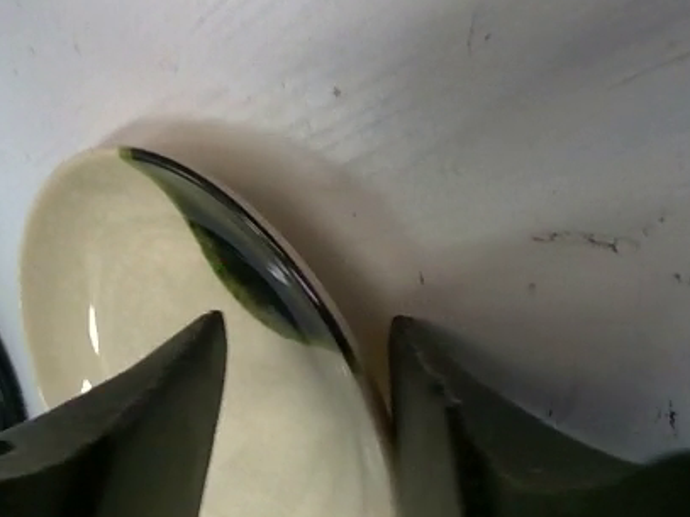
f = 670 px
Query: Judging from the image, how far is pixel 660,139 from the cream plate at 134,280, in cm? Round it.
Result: Roughly 14 centimetres.
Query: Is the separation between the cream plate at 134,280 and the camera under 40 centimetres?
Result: Yes.
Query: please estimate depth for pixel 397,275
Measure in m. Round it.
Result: Around 0.14 metres.
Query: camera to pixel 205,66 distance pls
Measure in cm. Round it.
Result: Roughly 15 centimetres.
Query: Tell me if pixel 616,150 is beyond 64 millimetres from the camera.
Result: Yes.
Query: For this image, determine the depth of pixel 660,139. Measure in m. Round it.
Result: Close to 0.10 metres.
